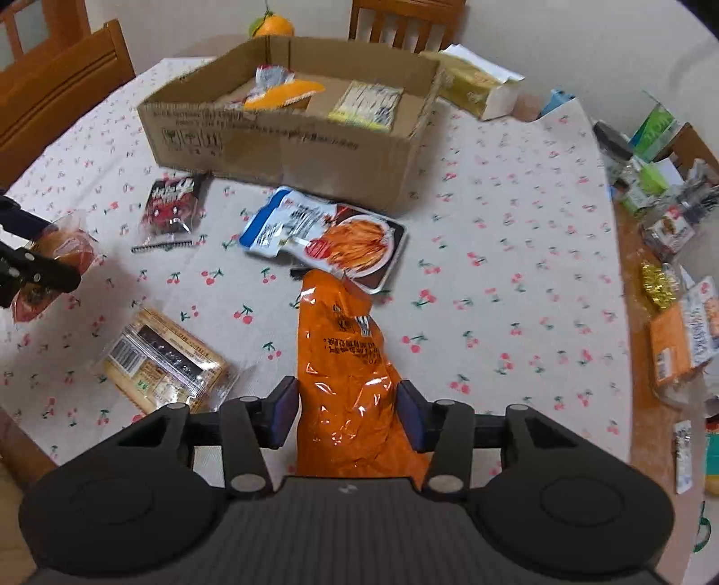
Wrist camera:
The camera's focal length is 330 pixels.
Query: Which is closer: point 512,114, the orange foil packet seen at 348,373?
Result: orange foil packet seen at 348,373
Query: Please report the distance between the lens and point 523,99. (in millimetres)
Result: 474
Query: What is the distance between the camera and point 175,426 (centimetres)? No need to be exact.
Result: 7
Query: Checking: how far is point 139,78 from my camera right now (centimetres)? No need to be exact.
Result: 42
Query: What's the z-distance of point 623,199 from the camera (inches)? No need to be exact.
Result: 14
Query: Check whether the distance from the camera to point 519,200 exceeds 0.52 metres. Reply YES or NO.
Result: NO.
